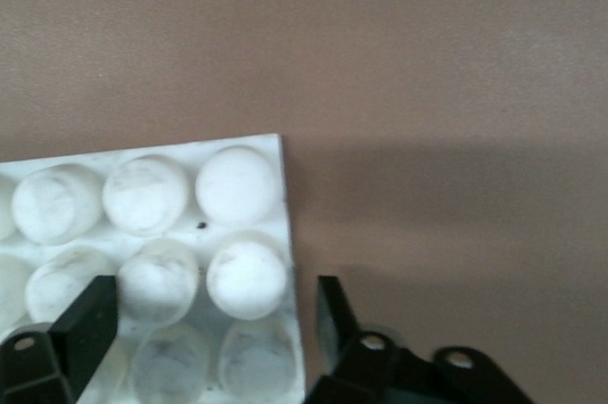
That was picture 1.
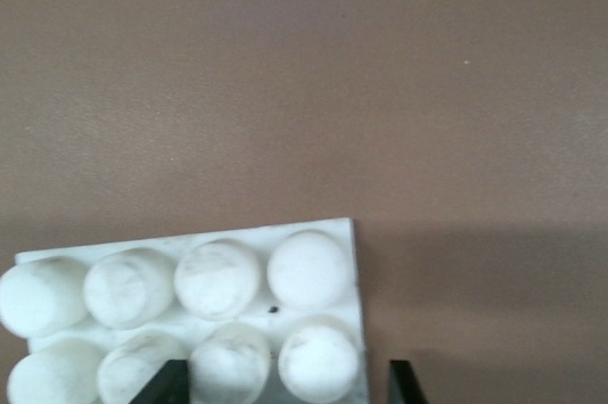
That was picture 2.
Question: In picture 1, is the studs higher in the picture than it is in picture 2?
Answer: Yes

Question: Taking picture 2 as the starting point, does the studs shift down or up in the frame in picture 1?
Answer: Up

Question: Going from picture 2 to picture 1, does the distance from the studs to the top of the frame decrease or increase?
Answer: Decrease

